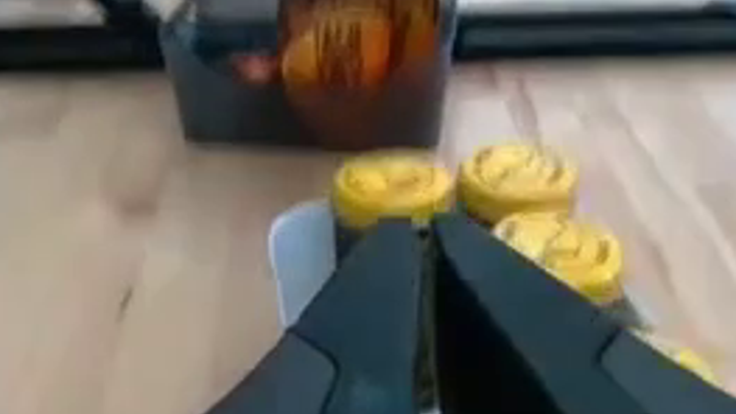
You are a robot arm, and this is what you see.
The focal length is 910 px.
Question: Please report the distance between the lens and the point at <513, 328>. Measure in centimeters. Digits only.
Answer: 7.8

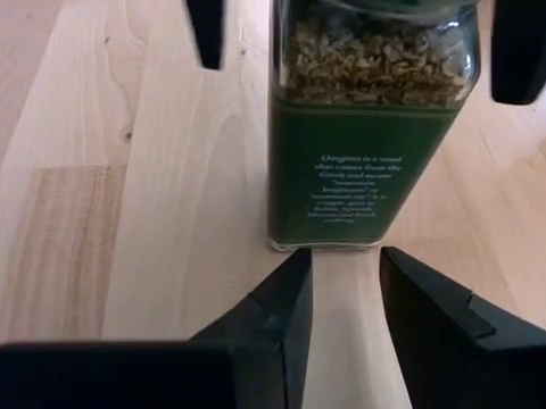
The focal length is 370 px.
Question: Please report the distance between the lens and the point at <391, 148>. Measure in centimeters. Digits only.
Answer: 8.4

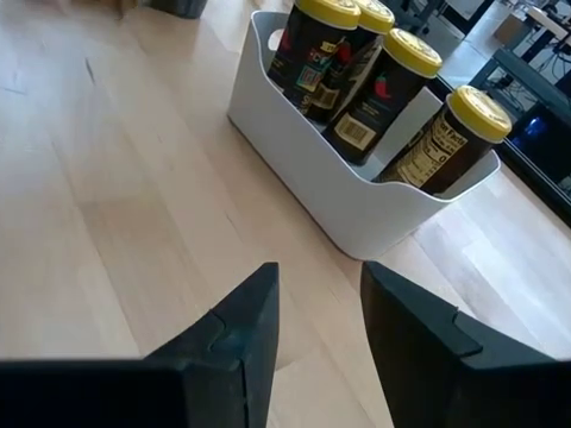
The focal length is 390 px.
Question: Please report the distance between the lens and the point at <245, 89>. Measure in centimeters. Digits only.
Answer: 29.5

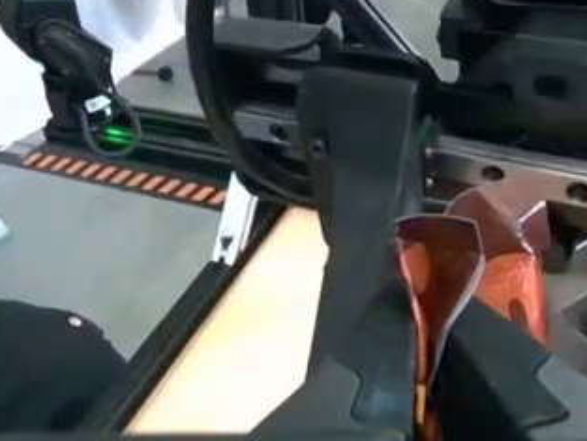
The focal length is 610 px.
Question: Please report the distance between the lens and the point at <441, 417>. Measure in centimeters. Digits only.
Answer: 8.5

